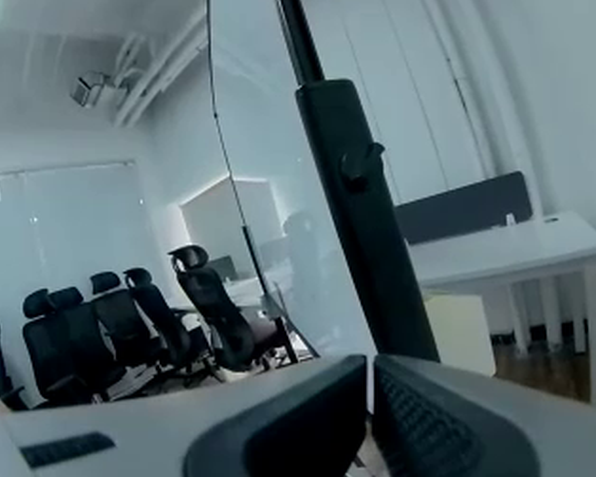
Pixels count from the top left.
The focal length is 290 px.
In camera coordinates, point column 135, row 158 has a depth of 3.24 metres.
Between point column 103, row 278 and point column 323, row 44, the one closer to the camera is point column 323, row 44.
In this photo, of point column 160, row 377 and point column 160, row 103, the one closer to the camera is point column 160, row 377.
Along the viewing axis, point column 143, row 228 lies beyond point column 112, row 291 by 0.45 metres.
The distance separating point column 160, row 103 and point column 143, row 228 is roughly 1.46 metres.
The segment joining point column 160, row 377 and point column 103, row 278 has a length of 1.09 metres.
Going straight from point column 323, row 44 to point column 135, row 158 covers 2.60 metres.
